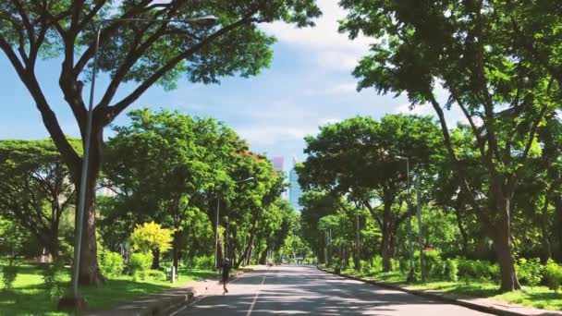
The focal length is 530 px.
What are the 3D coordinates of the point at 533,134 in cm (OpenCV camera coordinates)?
(1062, -99, 2211)

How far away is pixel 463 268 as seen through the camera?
3278cm

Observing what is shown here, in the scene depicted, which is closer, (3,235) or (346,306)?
(346,306)

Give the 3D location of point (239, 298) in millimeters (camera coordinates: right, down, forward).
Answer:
(-1603, 5495, 20516)

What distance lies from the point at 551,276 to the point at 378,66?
1202 cm

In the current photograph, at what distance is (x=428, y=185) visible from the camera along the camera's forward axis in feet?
139

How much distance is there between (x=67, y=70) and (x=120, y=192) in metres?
27.9

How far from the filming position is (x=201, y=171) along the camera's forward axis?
34125mm

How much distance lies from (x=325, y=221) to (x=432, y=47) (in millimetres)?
61602

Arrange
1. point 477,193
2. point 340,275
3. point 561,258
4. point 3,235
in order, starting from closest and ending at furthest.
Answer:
point 561,258 → point 477,193 → point 340,275 → point 3,235

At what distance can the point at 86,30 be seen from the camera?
23.0 meters

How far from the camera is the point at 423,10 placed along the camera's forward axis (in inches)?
636

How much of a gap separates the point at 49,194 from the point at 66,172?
3157 mm

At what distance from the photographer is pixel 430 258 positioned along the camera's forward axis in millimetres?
42531

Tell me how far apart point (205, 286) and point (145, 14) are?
1436 cm

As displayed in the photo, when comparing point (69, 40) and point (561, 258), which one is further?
point (561, 258)

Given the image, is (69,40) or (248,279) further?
(248,279)

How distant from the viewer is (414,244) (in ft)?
246

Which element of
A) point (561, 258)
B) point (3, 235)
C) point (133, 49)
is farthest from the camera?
point (3, 235)

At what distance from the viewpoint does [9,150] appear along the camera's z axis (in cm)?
4184

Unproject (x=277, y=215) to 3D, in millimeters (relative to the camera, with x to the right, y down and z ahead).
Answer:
(-463, 8260, 75250)

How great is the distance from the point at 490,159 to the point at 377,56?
290 inches

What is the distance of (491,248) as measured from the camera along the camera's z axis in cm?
4688
